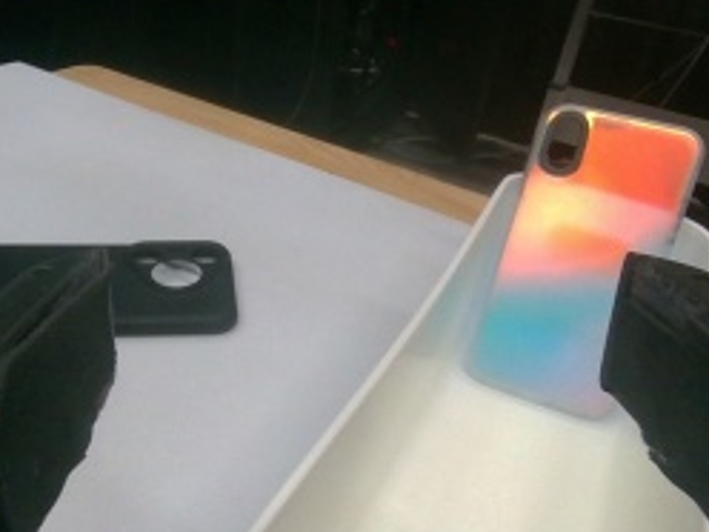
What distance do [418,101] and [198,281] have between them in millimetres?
1968

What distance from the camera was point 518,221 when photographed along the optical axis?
1.059ft

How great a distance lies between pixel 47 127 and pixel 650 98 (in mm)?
1714

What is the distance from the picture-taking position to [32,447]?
0.226 ft

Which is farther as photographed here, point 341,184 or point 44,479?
point 341,184

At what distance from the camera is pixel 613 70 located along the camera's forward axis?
1.79m

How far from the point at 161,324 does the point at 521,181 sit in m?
0.20

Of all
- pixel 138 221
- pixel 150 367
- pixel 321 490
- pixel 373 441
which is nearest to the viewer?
pixel 321 490

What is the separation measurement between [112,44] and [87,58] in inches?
3.40

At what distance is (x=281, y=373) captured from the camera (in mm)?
318

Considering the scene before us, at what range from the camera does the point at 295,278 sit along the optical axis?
0.39 meters

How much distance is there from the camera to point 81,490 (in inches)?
9.65

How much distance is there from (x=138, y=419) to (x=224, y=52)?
4.781ft

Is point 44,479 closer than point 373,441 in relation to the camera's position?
Yes

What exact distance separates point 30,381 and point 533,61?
2103mm

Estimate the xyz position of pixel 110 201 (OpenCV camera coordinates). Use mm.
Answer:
(-176, -46, 431)

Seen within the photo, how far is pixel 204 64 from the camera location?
5.247 ft

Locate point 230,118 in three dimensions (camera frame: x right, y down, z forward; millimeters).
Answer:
(-130, -153, 633)

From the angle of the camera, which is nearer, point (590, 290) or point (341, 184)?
point (590, 290)

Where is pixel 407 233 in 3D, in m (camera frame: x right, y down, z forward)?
(0.037, -0.024, 0.452)

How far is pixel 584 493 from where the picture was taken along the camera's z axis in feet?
0.93

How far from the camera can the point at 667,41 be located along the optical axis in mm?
1703

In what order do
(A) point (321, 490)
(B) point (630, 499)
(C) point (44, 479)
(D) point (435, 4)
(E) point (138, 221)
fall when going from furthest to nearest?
(D) point (435, 4) → (E) point (138, 221) → (B) point (630, 499) → (A) point (321, 490) → (C) point (44, 479)
